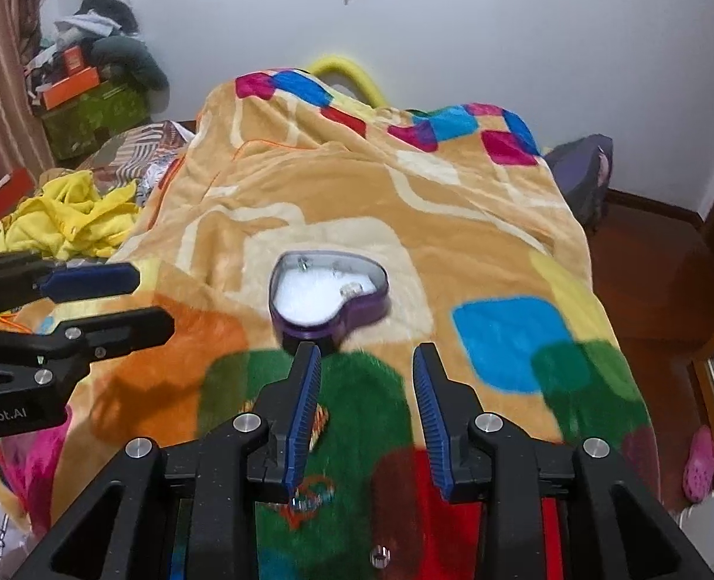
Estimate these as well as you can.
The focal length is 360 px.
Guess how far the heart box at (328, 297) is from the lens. ~11.4 inches.
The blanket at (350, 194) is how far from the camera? ~16.0 inches.
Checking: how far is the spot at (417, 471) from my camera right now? ~8.0 inches.
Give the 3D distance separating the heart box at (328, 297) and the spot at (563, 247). ~16.1 inches.
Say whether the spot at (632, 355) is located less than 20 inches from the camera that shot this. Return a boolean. False
